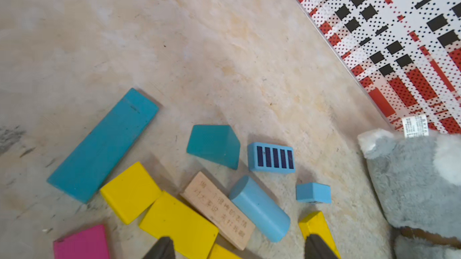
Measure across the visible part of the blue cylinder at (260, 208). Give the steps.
Physical size ≈ 2.8 cm
Endpoints: (250, 219), (271, 198)
Apparent size = √((271 - 250)² + (219 - 198)²) = 30 px
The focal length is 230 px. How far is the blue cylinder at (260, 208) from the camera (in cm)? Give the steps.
Depth = focal length · physical size / apparent size = 230 · 2.8 / 30 = 21.5 cm
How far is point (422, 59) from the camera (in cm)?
40.9
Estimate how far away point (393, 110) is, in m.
0.489
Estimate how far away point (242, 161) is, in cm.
25.0
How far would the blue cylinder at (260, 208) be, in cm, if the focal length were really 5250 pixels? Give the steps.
Depth = focal length · physical size / apparent size = 5250 · 2.8 / 30 = 490.0 cm
